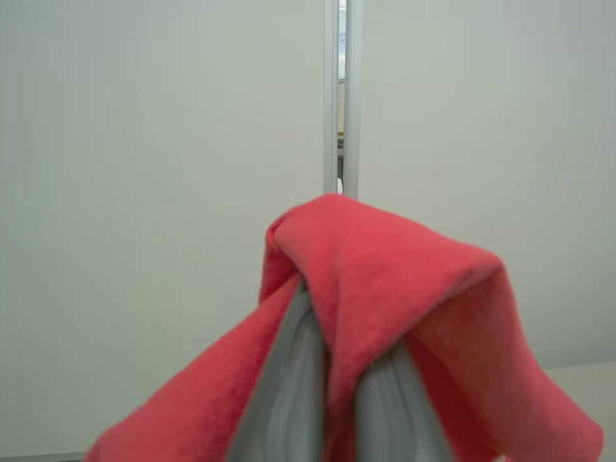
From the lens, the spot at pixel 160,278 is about 71 centimeters away.
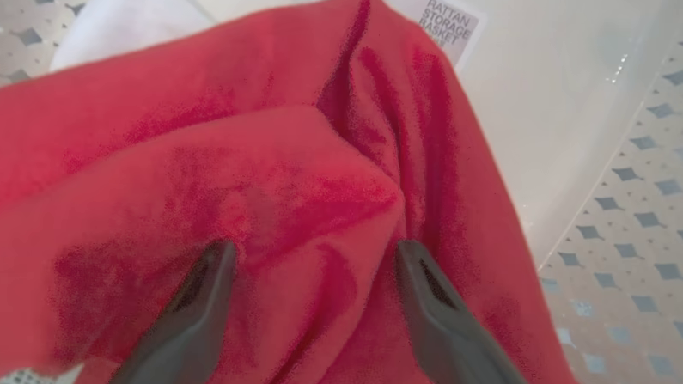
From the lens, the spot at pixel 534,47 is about 16 centimeters away.
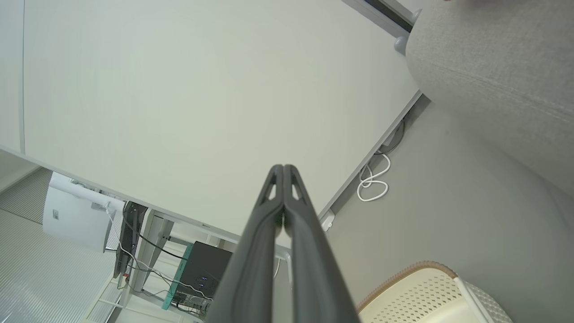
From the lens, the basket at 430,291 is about 43 centimeters away.
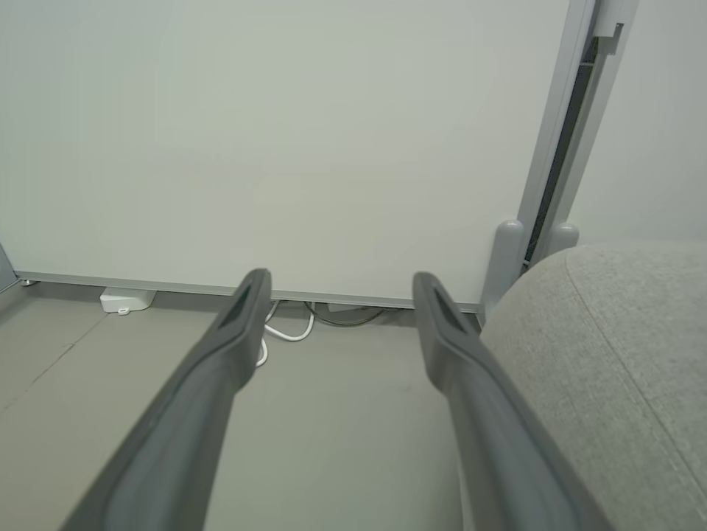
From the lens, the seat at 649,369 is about 17 centimeters away.
